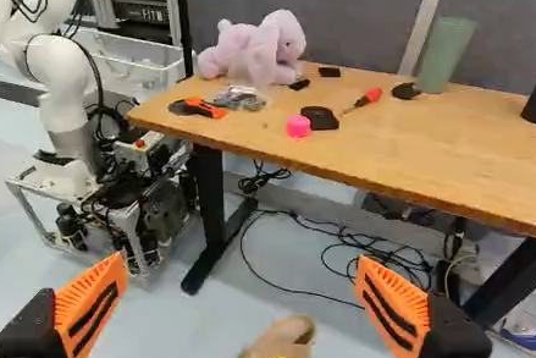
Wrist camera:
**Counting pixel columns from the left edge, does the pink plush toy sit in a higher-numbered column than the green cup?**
no

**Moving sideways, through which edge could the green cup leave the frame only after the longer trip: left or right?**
left

